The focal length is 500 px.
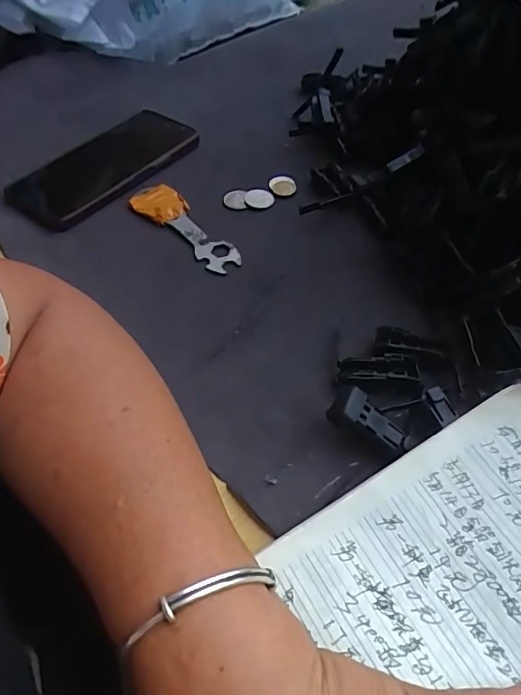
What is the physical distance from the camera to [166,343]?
0.324m

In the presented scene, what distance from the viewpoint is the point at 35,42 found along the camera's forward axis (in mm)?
520

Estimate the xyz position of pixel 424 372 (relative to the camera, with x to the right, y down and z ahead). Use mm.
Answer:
(98, 15, 296)

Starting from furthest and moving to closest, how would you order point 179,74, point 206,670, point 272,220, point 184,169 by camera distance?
point 179,74 → point 184,169 → point 272,220 → point 206,670

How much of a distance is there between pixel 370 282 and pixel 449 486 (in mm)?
152

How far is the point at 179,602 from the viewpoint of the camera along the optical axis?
17.8cm

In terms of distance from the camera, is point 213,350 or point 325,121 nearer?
point 213,350

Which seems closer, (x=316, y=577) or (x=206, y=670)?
(x=206, y=670)

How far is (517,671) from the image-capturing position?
208 mm

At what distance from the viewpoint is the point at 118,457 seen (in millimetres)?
211

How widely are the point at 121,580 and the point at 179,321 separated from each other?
0.180 m

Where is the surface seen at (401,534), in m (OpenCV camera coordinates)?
(0.068, 0.090, 0.238)

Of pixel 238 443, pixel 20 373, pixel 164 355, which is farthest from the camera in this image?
pixel 164 355

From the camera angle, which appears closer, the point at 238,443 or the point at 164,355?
the point at 238,443

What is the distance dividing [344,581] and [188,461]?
0.091m

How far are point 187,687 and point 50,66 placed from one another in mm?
576

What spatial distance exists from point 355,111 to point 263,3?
46.8cm

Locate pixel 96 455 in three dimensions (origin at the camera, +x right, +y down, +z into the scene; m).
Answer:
(-0.069, 0.046, 0.210)

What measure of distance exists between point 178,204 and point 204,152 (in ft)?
0.270

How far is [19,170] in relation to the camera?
418mm

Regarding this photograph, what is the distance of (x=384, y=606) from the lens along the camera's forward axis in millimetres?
222

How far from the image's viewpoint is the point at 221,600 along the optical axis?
0.182 metres

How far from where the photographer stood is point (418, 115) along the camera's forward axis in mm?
354
